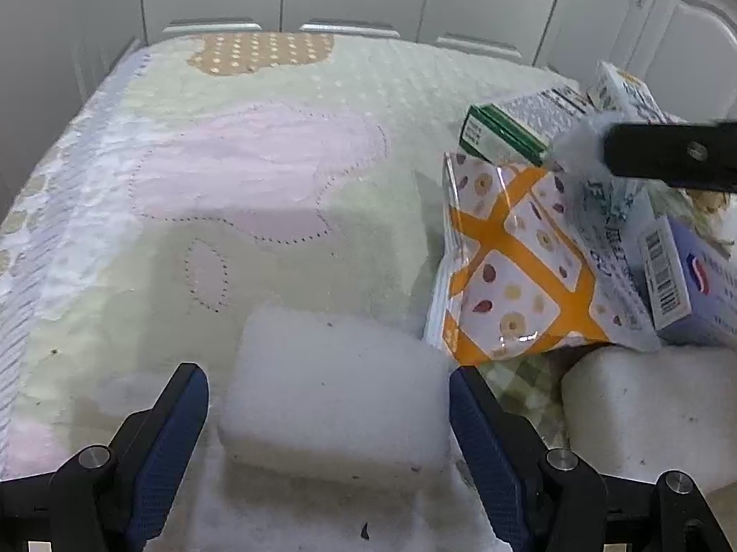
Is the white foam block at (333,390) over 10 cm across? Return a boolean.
False
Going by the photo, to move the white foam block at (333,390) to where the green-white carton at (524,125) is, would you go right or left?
Right
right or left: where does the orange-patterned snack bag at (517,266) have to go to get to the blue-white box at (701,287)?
Right
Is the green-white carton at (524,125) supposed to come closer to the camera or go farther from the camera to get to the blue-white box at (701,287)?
Closer
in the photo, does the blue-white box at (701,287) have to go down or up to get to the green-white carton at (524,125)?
Up
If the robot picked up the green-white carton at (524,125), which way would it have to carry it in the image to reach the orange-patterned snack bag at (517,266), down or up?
Down
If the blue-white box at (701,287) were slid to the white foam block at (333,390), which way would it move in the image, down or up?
Down
